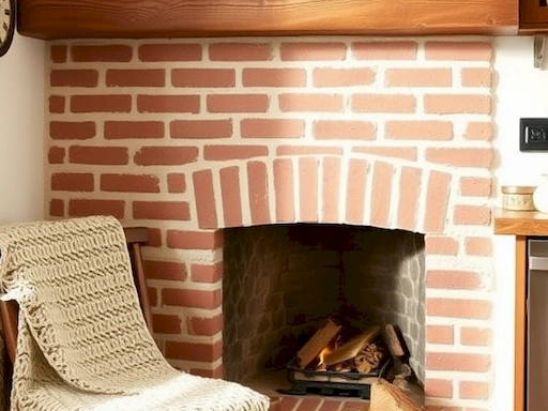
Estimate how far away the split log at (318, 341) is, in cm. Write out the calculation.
Endpoints: (339, 323), (298, 368)
Real span ≈ 19.0 cm
Span in pixels = √((339 - 298)² + (368 - 323)²) = 61 px
Focal length ≈ 1150 px
Depth = focal length × real span / span in pixels = 1150 × 19.0 / 61 = 358.2 cm
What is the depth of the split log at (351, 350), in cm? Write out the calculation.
Endpoints: (319, 360), (376, 334)
Real span ≈ 19.8 cm
Span in pixels = √((376 - 319)² + (360 - 334)²) = 63 px
Depth = focal length × real span / span in pixels = 1150 × 19.8 / 63 = 361.4 cm
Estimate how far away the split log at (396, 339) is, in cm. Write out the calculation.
Endpoints: (387, 323), (401, 359)
Real span ≈ 12.3 cm
Span in pixels = √((401 - 387)² + (359 - 323)²) = 39 px
Depth = focal length × real span / span in pixels = 1150 × 12.3 / 39 = 362.7 cm
